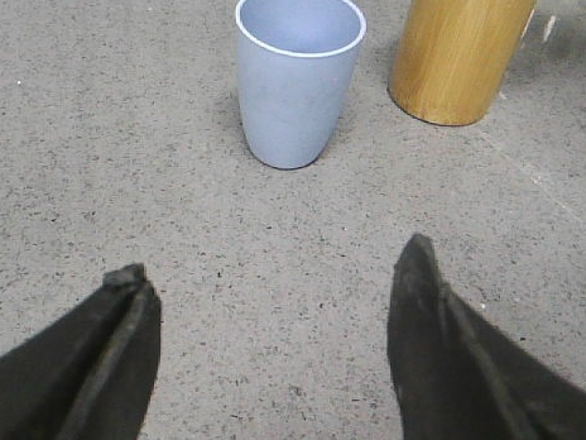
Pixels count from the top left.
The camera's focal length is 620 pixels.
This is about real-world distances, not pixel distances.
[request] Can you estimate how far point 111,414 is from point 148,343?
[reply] 1.8 centimetres
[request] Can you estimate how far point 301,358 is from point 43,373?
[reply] 26.9 centimetres
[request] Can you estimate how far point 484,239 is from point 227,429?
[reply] 20.2 centimetres
